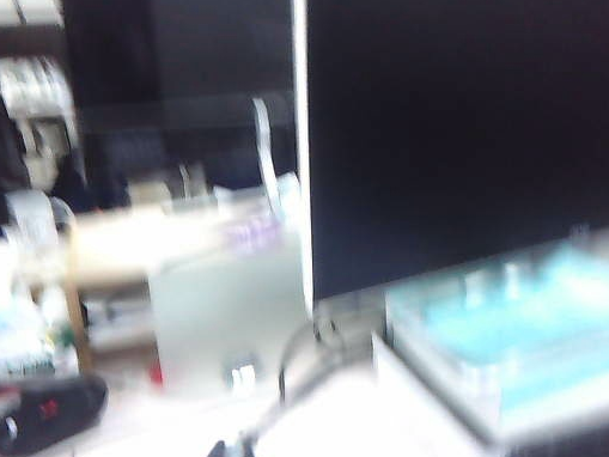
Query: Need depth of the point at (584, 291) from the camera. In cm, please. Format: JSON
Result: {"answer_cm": 59.2}
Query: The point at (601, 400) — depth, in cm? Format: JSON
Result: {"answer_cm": 48.3}
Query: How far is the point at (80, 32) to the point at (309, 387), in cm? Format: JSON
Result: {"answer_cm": 47.9}
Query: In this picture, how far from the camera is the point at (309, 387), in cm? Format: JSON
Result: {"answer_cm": 60.4}
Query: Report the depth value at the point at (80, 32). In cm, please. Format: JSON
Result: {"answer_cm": 62.0}
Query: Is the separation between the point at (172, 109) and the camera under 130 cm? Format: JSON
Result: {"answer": true}
